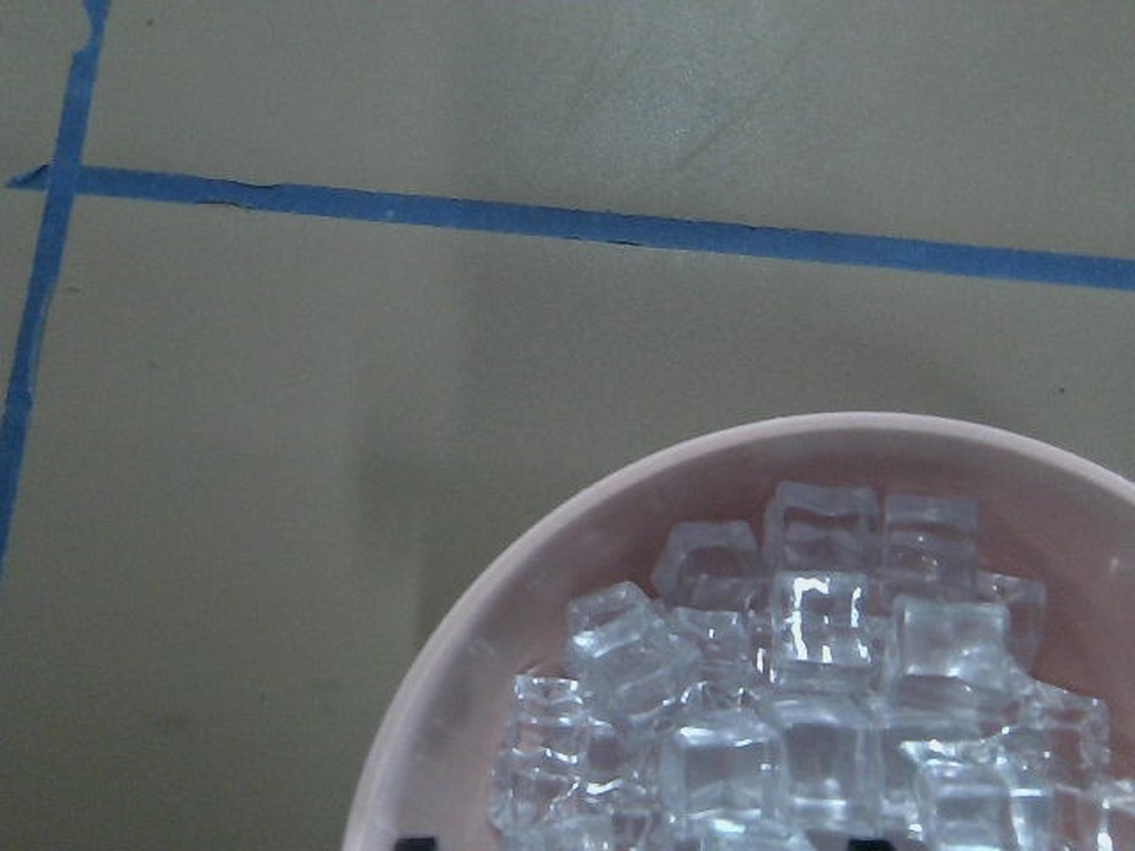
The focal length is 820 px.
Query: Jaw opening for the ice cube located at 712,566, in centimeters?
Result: 2.9
